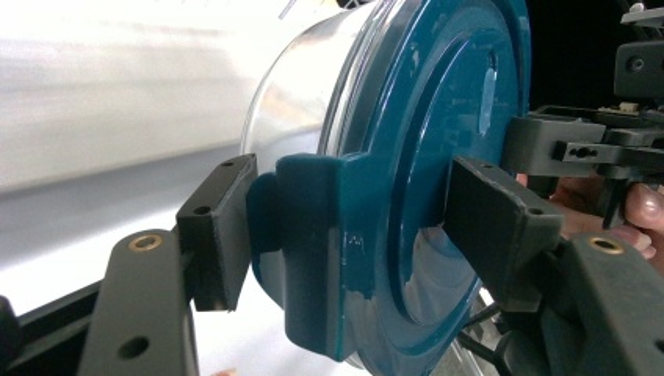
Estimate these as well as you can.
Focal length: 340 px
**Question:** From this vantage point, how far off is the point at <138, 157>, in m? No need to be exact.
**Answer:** 0.25

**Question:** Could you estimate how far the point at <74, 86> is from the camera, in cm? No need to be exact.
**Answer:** 24

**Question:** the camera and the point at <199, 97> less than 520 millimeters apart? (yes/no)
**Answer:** Yes

